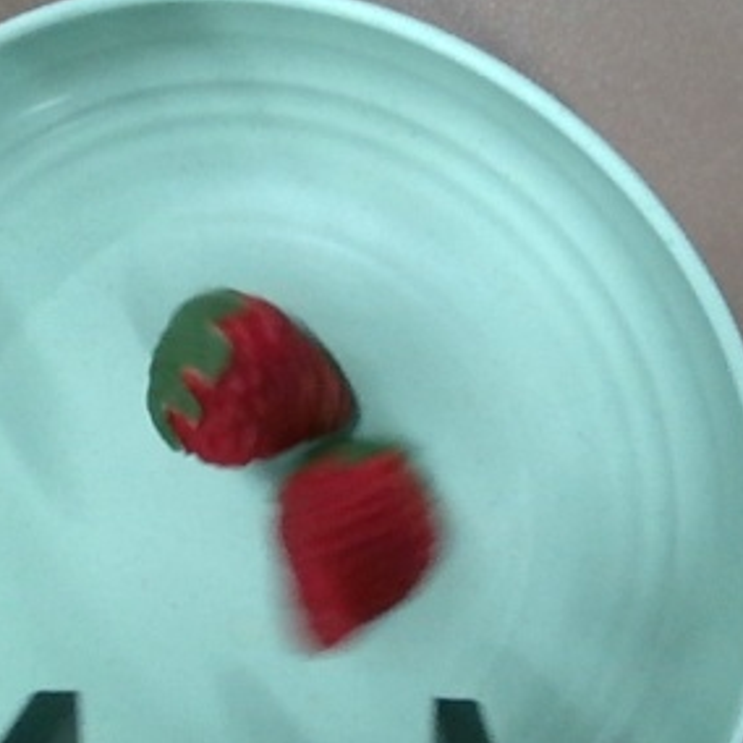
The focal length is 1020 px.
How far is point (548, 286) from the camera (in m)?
0.18
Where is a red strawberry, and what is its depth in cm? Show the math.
Pixel: (247, 388)
Endpoints: (151, 407), (317, 345)
Apparent span = √((317 - 151)² + (407 - 345)²) = 177 px
True span ≈ 3.1 cm
Depth = focal length × true span / apparent span = 1020 × 3.1 / 177 = 17.9 cm
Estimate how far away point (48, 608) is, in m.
0.21
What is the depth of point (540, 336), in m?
0.18
